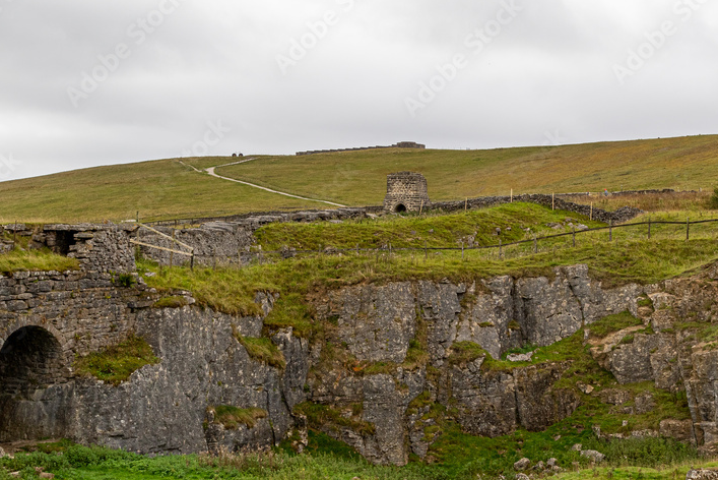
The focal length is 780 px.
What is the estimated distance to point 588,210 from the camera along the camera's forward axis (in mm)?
46997

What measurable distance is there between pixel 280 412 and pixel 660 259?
1541 centimetres

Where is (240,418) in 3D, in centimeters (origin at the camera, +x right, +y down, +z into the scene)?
(-351, 527, 2350)

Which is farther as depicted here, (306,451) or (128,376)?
(306,451)

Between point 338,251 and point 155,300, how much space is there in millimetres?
9674

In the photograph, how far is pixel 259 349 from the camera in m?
25.0

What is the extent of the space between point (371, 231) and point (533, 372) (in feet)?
39.0

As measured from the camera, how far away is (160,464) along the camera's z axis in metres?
19.4

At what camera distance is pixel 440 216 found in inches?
1577

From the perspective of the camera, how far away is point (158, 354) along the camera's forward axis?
22.2m

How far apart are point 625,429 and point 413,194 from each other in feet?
89.5

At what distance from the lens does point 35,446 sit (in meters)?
19.7

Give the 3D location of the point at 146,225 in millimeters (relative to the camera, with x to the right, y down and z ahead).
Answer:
(-7088, -498, 26503)

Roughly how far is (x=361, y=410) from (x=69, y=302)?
9.79m

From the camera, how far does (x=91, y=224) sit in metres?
23.0

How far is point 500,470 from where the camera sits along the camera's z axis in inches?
941

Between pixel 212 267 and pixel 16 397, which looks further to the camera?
pixel 212 267

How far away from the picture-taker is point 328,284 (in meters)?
27.9

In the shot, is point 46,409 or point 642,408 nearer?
point 46,409

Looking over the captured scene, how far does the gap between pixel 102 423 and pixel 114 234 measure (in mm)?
5446

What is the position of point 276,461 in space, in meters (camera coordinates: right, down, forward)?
(-2.17, 5.85, 21.00)
